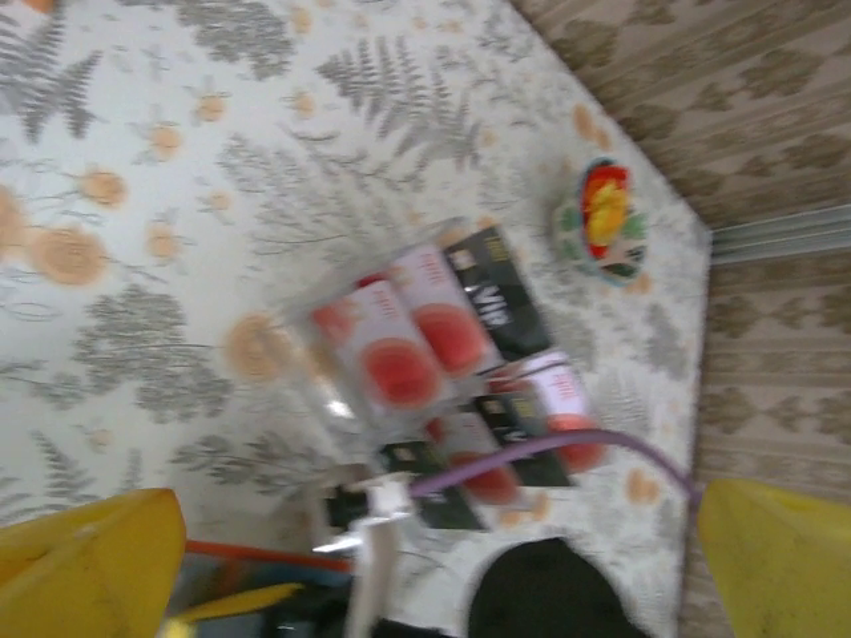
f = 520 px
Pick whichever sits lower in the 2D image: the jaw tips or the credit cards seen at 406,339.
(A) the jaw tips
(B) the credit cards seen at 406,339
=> (A) the jaw tips
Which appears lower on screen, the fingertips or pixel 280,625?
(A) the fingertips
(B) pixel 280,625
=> (B) pixel 280,625
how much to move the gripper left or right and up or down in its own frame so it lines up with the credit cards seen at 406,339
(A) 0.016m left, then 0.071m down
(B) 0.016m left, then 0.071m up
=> (A) 0.016m left, then 0.071m down
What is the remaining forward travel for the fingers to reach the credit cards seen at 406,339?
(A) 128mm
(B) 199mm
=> (B) 199mm
